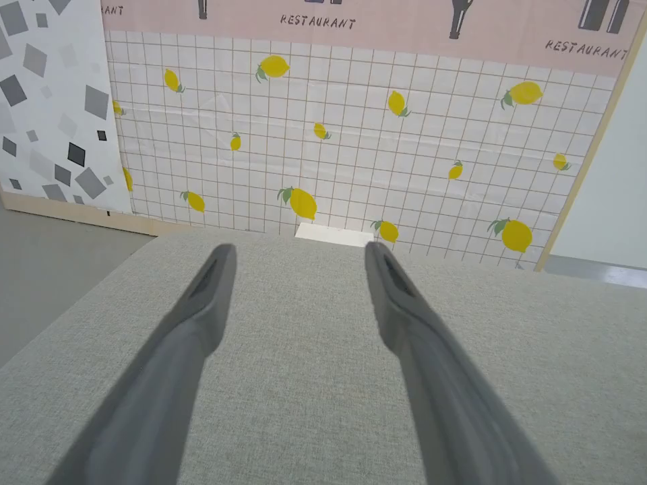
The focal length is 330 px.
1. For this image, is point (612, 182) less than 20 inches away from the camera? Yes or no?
no
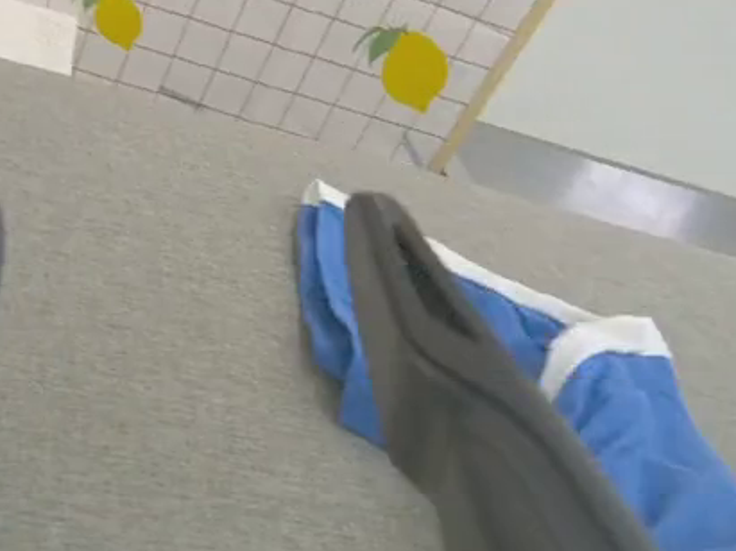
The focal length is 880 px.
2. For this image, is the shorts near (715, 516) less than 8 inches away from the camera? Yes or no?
no
